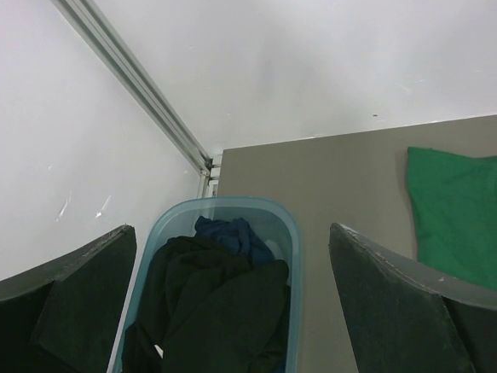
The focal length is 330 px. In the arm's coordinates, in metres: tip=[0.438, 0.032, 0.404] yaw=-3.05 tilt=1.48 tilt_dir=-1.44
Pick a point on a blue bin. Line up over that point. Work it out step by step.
Blue bin: at (272, 223)
Going straight down, the gripper lands at: (331, 353)
Error right in the image ≈ -0.054 m
Error up in the image ≈ 0.176 m
Image right, in the arm's axes = (cos(yaw), sin(yaw)) = (cos(-3.05), sin(-3.05)) = (-0.996, -0.091)
Image up, in the arm's axes = (-sin(yaw), cos(yaw)) = (0.091, -0.996)
Move = error right × image right + error up × image up = -0.054 × (-0.996, -0.091) + 0.176 × (0.091, -0.996) = (0.070, -0.170) m
Target = tip + move = (0.438, 0.032) + (0.070, -0.170) = (0.508, -0.138) m
Distance to move = √(0.070² + (-0.170)²) = 0.184 m
Lined up before the move (within 0.02 m)? 0.184 ≥ 0.02, so no
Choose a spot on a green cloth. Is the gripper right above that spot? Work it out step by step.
Green cloth: at (452, 188)
Going straight down, the gripper lands at: (331, 353)
Error right in the image ≈ 0.202 m
Error up in the image ≈ 0.198 m
Image right, in the arm's axes = (cos(yaw), sin(yaw)) = (cos(-3.05), sin(-3.05)) = (-0.996, -0.091)
Image up, in the arm's axes = (-sin(yaw), cos(yaw)) = (0.091, -0.996)
Move = error right × image right + error up × image up = 0.202 × (-0.996, -0.091) + 0.198 × (0.091, -0.996) = (-0.183, -0.216) m
Target = tip + move = (0.438, 0.032) + (-0.183, -0.216) = (0.255, -0.184) m
Distance to move = √((-0.183)² + (-0.216)²) = 0.283 m
Lined up (within 0.02 m)? 0.283 ≥ 0.02, so no
